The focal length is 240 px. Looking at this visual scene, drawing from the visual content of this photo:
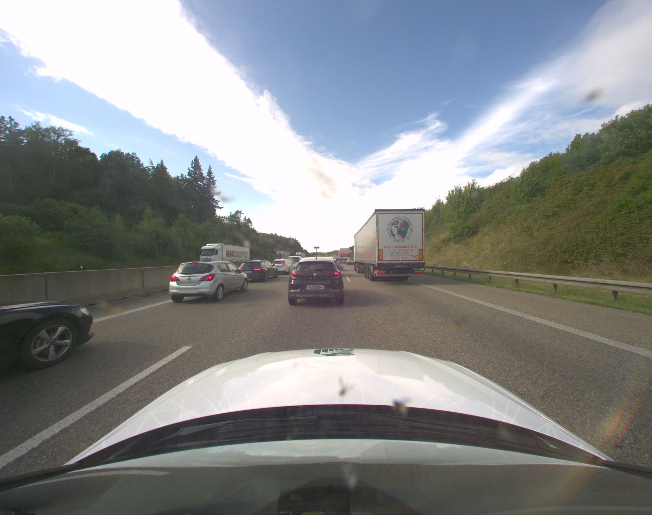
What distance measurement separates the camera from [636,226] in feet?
36.0

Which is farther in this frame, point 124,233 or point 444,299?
point 124,233

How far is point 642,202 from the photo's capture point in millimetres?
11385

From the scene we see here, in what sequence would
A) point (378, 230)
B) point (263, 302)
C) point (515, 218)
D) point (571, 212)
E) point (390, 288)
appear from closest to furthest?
point (263, 302) < point (390, 288) < point (378, 230) < point (571, 212) < point (515, 218)

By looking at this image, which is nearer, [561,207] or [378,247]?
[378,247]

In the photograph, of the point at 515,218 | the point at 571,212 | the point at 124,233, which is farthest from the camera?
the point at 124,233

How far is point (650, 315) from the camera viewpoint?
6.13 meters

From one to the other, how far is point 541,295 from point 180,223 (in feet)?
216

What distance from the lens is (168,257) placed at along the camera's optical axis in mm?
44742

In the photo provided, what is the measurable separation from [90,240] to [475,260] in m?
44.8

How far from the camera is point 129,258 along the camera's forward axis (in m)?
35.5

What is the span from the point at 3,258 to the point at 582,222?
151 ft

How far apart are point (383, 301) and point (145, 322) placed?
6.83m

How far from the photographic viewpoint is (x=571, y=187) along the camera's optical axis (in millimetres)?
20149

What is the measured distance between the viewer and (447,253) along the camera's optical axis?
28934 millimetres

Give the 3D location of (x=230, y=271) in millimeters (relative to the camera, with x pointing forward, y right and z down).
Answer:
(9825, -4027, 630)

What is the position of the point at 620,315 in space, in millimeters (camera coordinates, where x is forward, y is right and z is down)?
(5949, 7073, 1438)

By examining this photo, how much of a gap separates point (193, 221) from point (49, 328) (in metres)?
84.6

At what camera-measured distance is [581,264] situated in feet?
39.0

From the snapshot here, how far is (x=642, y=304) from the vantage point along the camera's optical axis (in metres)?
7.05

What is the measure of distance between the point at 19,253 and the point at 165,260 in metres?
19.6

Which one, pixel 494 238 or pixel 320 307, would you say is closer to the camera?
pixel 320 307

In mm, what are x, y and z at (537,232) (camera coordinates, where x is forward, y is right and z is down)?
(19211, 16335, -1820)
